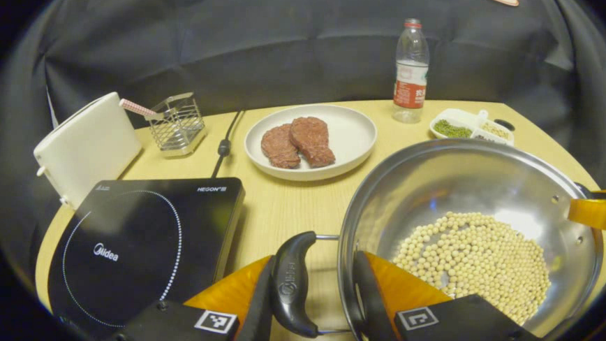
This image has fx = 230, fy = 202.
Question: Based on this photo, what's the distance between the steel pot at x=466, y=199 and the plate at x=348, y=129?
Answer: 24.0 centimeters.

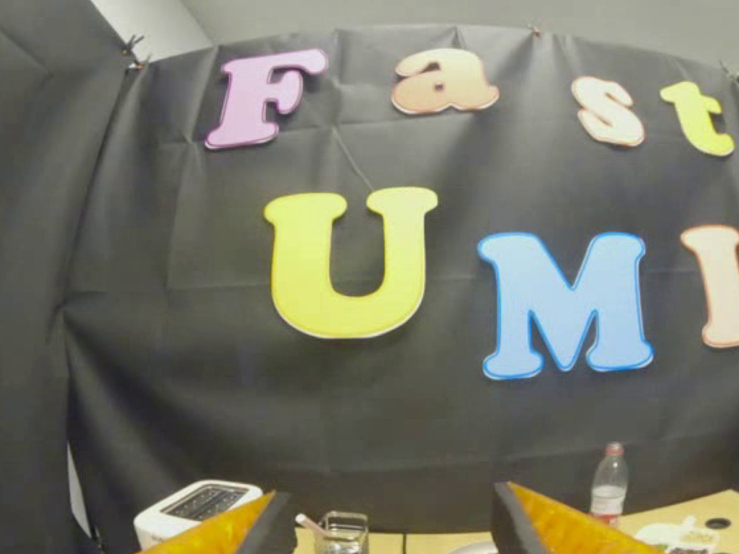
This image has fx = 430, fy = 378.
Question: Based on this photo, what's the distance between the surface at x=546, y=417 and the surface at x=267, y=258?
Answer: 66.8 centimeters.

